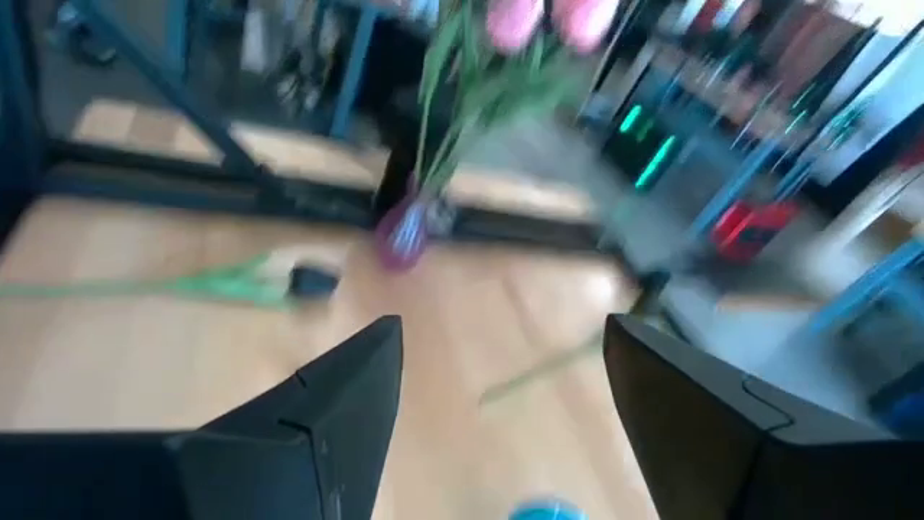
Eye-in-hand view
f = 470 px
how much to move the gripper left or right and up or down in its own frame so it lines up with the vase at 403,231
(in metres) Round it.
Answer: 0.07 to the left; 0.10 down
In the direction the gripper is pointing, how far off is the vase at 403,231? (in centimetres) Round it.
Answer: 39
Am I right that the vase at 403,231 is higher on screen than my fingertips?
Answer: yes
